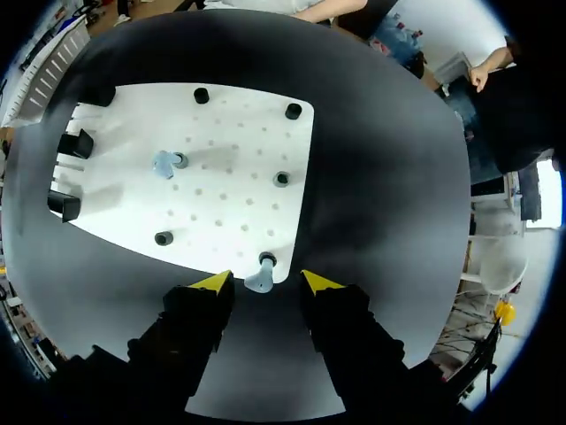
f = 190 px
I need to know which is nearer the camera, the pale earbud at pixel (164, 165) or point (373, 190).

Should be the pale earbud at pixel (164, 165).

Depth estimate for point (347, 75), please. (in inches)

Roughly 6.7 in.

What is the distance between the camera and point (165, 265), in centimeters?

Around 13.4 cm.

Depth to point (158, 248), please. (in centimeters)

Approximately 12.9 cm.

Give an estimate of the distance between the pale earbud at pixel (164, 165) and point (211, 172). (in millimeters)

Best guess: 42 mm.

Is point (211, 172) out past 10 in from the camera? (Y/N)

N

